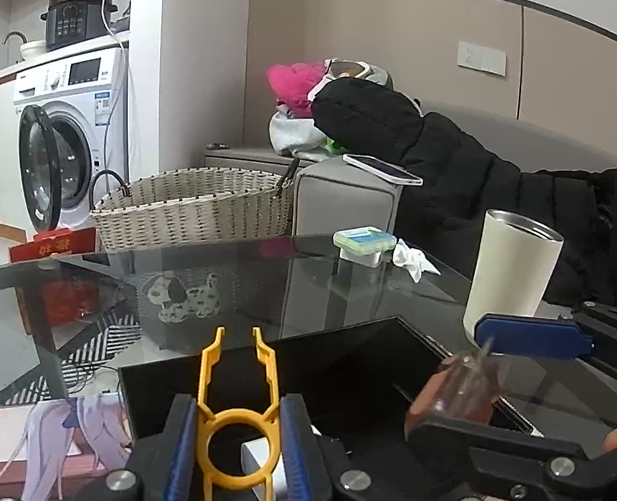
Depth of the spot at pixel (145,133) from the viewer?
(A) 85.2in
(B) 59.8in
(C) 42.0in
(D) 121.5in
(C)
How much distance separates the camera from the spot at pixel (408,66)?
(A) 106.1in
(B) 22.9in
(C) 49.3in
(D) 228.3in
(C)
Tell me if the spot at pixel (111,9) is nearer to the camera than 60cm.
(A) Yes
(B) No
(B)
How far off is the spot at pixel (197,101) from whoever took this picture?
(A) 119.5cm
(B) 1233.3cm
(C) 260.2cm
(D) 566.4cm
(A)
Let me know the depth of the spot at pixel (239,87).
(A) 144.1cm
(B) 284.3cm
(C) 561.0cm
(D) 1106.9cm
(A)
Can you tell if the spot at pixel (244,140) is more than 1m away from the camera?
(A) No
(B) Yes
(B)
